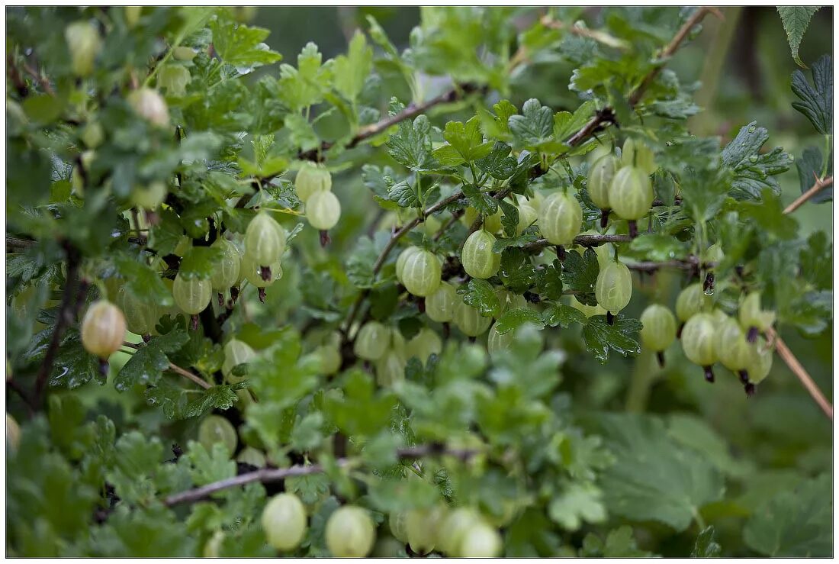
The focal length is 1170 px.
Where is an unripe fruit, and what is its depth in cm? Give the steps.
Pixel: (102, 329)
Edges: (101, 358), (105, 300)
Size in the image = sqrt((105 - 101)**2 + (358 - 300)**2) = 58 px
True size ~ 2.0 cm
Depth = focal length * true size / size in the image = 1170 * 2.0 / 58 = 40.3 cm
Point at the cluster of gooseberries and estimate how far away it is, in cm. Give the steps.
Pixel: (713, 334)
Edges: (643, 314), (770, 352)
Size in the image = sqrt((770 - 643)**2 + (352 - 314)**2) = 133 px
True size ~ 4.8 cm
Depth = focal length * true size / size in the image = 1170 * 4.8 / 133 = 42.2 cm
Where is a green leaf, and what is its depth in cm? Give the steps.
Pixel: (655, 474)
Edges: (602, 422), (699, 510)
Size in the image = sqrt((699 - 602)**2 + (510 - 422)**2) = 131 px
True size ~ 7.3 cm
Depth = focal length * true size / size in the image = 1170 * 7.3 / 131 = 65.2 cm
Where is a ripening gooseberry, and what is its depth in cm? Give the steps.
Pixel: (701, 341)
Edges: (698, 313), (705, 378)
Size in the image = sqrt((705 - 698)**2 + (378 - 313)**2) = 65 px
True size ~ 2.4 cm
Depth = focal length * true size / size in the image = 1170 * 2.4 / 65 = 43.2 cm
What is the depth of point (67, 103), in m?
0.375
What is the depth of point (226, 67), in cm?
46.4
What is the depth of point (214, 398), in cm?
46.7
